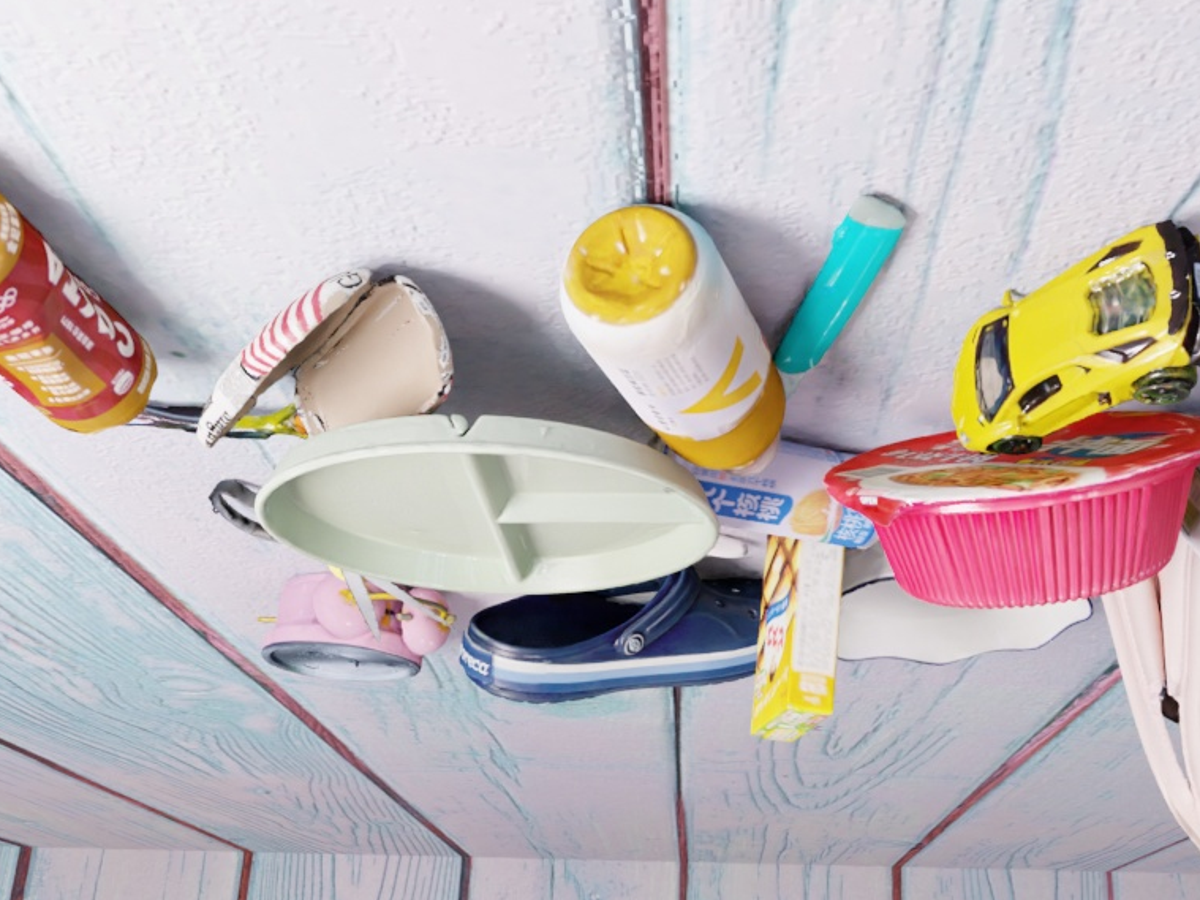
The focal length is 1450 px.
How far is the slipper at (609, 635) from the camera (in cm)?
98.9
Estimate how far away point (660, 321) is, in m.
0.621
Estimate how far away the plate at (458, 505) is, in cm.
73.5
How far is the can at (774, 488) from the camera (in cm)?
81.4
